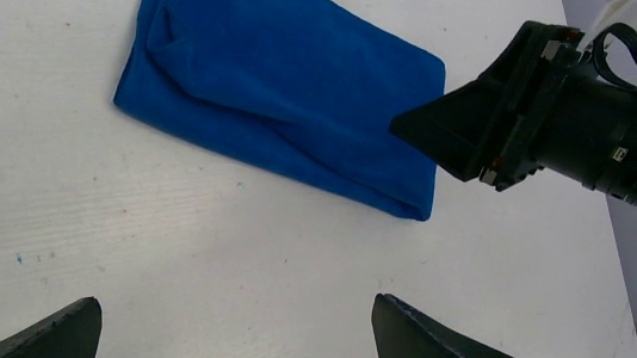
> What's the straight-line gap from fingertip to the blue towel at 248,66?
The gap from the gripper tips to the blue towel at 248,66 is around 26.2 cm.
